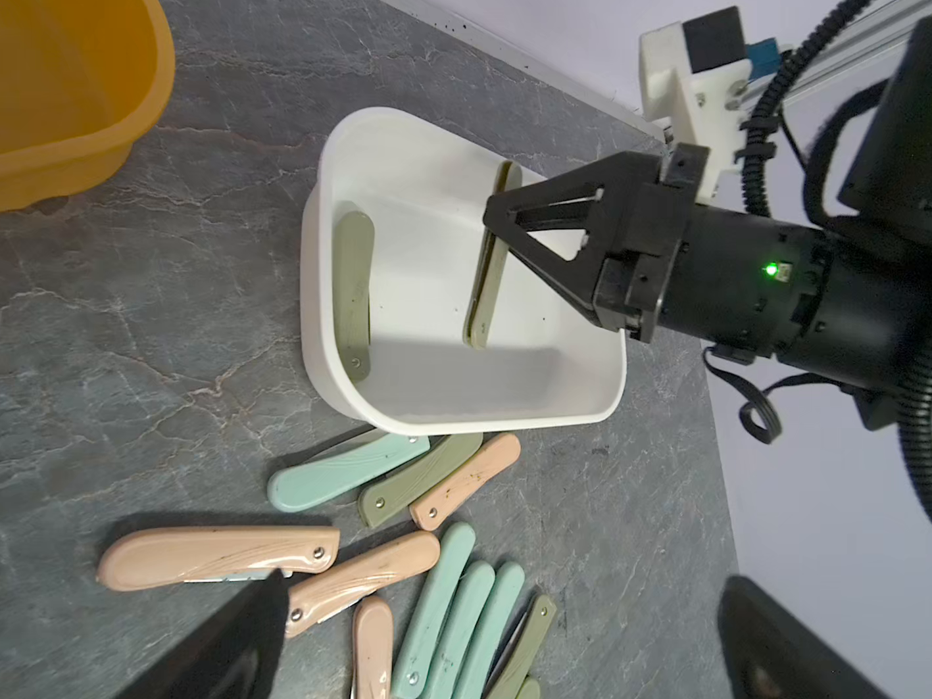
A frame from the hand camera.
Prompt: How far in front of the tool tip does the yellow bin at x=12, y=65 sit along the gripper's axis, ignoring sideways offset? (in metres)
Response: That'd be 0.158 metres.

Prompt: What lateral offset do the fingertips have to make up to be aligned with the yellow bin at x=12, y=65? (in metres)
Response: Should be 0.203 metres to the left.

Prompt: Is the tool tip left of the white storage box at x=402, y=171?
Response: No.

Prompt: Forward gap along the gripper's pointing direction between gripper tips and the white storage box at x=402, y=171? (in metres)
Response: Estimated 0.240 metres.

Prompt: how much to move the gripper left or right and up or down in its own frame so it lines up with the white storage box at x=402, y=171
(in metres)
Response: You'd move 0.055 metres to the left and 0.057 metres up.

